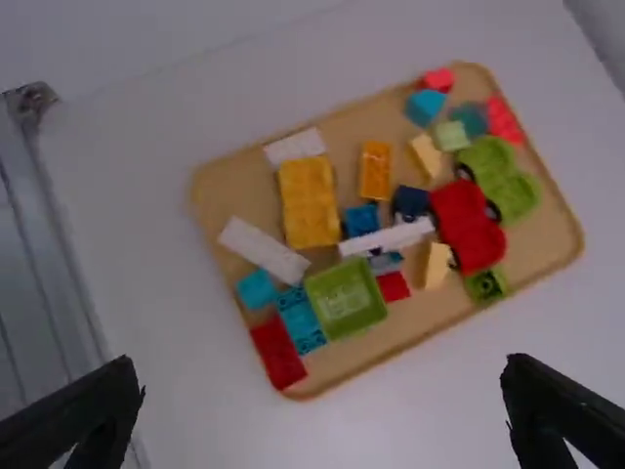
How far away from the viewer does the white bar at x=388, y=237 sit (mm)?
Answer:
Around 375 millimeters.
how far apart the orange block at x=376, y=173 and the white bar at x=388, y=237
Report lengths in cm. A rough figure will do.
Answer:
Somewhere around 8 centimeters.
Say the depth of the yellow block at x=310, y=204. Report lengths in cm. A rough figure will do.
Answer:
About 39 centimeters.
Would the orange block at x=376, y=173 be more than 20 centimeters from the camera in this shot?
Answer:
Yes.
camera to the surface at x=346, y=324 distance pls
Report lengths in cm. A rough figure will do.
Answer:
36 centimeters.
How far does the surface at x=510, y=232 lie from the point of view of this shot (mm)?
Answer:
428 millimeters from the camera.
